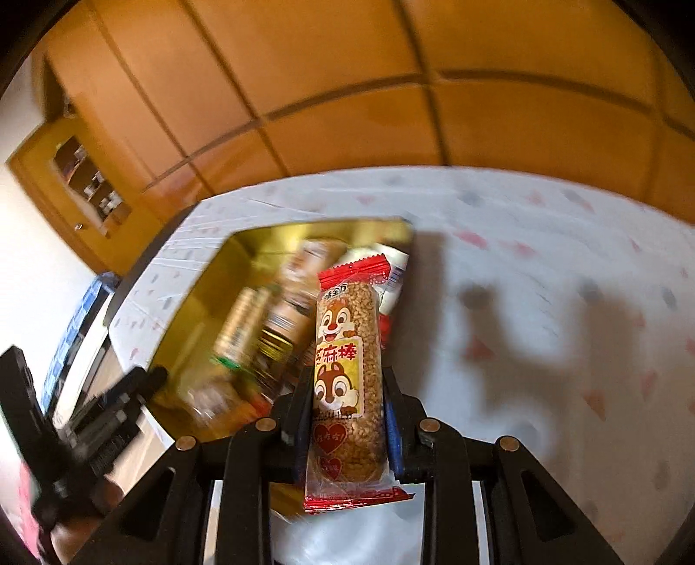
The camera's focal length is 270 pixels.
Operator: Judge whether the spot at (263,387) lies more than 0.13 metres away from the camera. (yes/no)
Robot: yes
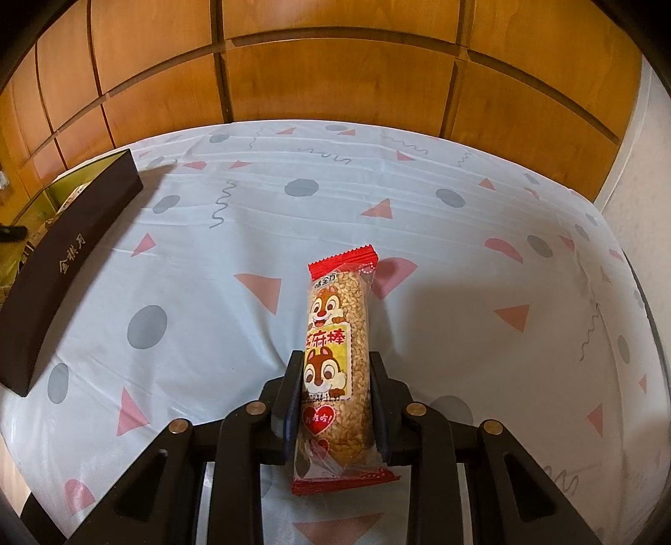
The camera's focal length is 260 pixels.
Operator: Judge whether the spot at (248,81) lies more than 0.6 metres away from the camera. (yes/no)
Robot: no
